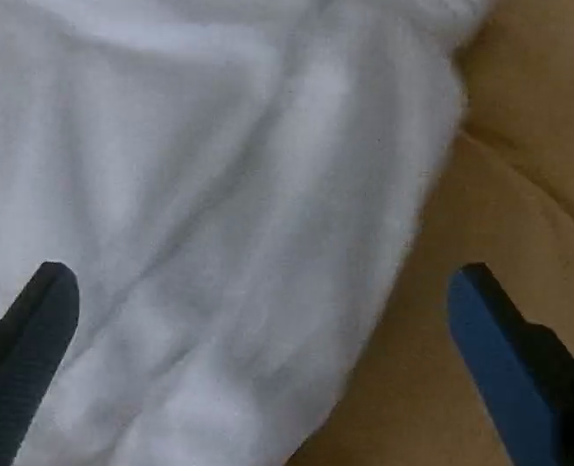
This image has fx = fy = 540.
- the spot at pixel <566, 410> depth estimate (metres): 0.069
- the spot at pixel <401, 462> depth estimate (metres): 0.154
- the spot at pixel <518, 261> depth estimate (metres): 0.168
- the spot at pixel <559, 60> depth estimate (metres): 0.185
